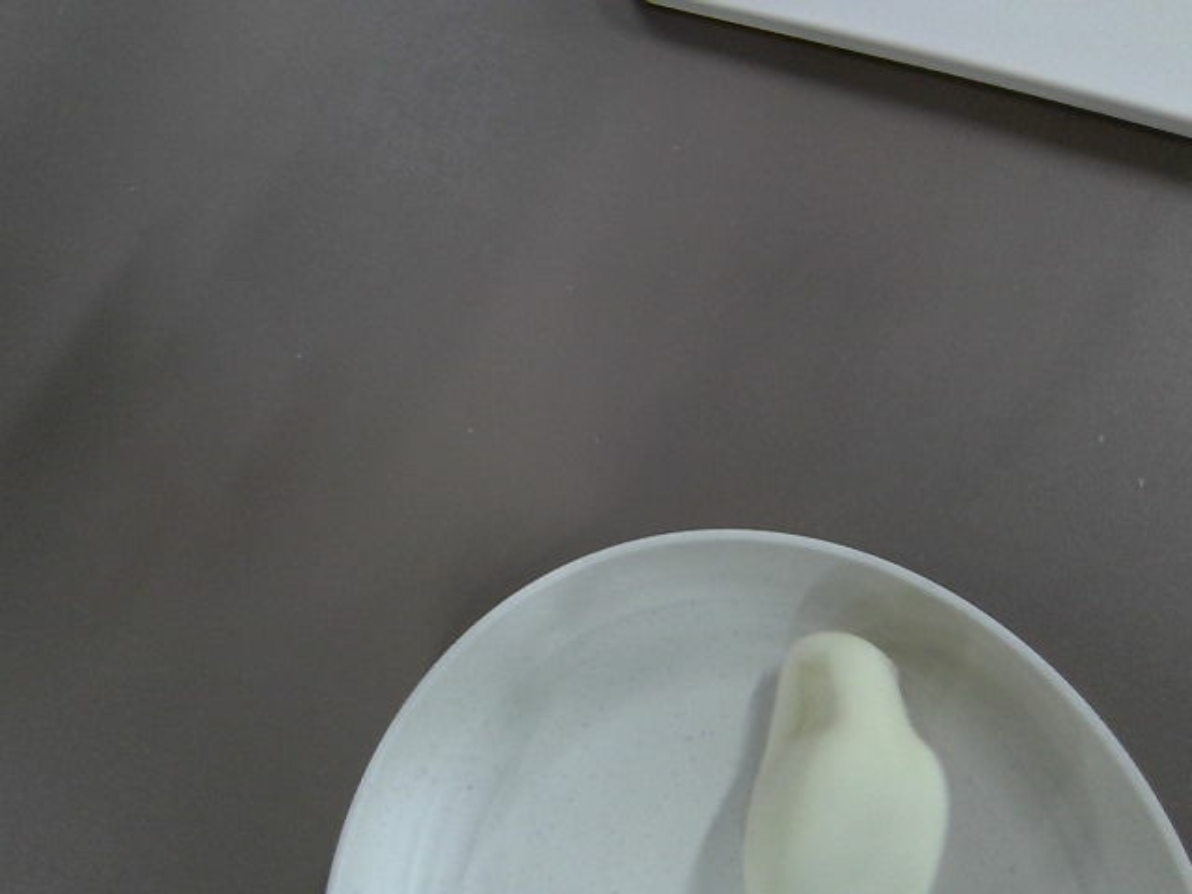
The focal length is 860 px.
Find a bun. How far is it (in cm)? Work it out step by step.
Location: (850, 783)
Edge pixels: (760, 762), (939, 762)
Size in pixels = 939 - 760 = 179 px
Real size ≈ 4.4 cm
Depth = focal length · real size / size in pixels = 860 · 4.4 / 179 = 21.1 cm
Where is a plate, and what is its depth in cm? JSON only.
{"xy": [559, 745], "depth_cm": 24.1}
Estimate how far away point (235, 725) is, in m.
0.28
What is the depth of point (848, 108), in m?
0.30
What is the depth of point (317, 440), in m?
0.31
